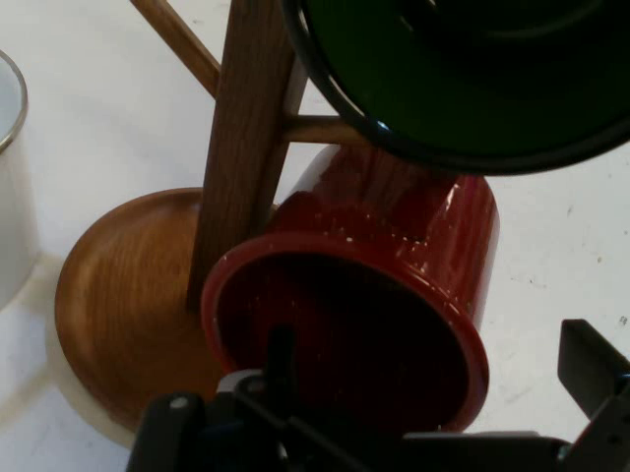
Question: Guess how far the white cup is from the lens. Answer in cm.
Answer: 24.8 centimeters

